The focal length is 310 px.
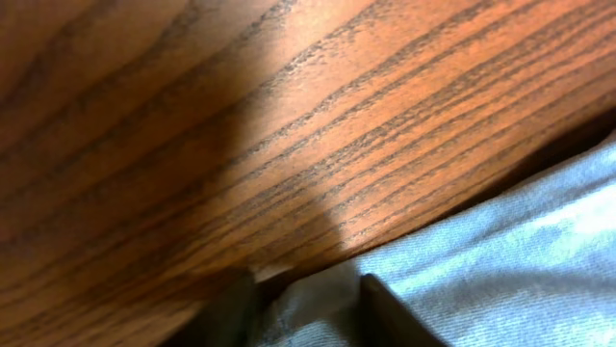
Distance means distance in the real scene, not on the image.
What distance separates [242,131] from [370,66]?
0.127 feet

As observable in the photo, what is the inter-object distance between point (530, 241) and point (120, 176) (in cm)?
12.7

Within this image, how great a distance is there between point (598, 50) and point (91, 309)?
17.8cm

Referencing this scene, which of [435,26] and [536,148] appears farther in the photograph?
[536,148]

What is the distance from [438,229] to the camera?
105mm

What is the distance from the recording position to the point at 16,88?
6.6 cm

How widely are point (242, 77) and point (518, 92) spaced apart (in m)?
0.088

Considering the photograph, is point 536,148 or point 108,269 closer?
point 108,269

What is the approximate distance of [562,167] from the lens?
4.15 inches

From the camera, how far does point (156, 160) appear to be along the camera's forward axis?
0.078m

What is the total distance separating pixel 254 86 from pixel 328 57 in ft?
0.068

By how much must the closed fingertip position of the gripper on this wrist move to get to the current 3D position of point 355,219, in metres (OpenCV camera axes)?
(0.016, -0.019, 0.005)

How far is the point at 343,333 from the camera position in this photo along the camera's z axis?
0.304ft

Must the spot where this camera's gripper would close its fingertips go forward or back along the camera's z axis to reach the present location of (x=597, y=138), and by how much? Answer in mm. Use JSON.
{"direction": "forward", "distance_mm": 23}

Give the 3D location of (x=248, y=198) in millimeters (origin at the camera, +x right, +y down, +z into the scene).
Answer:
(-17, 7, 88)

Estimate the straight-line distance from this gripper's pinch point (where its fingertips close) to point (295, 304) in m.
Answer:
0.007

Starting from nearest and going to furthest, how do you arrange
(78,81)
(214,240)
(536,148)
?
(78,81), (214,240), (536,148)

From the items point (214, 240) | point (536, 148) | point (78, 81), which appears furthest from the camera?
point (536, 148)

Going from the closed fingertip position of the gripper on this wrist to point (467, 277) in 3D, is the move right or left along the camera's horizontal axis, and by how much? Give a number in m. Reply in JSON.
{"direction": "right", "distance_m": 0.054}

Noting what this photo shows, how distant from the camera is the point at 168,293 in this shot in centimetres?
9.1

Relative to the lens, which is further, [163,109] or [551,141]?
[551,141]

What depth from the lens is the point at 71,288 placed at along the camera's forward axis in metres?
0.082

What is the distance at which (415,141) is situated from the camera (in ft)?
0.317

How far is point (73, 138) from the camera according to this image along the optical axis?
0.235 feet

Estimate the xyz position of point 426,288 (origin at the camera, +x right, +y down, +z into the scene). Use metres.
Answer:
(0.039, 0.038, 0.104)

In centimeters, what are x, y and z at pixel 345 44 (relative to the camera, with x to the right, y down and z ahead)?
(0.9, -3.4, 8.1)
